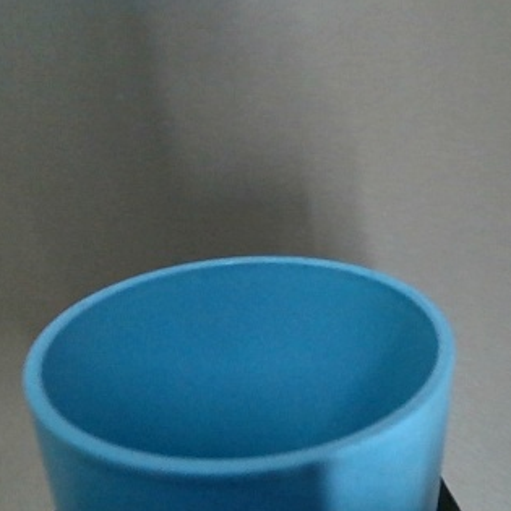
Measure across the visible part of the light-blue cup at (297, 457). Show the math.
Actual span ~ 7.1 cm
Edges: (42, 457), (442, 457)
Span in pixels = 442 - 42 = 400 px
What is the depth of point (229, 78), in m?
0.182
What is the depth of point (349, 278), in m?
0.151
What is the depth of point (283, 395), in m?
0.161
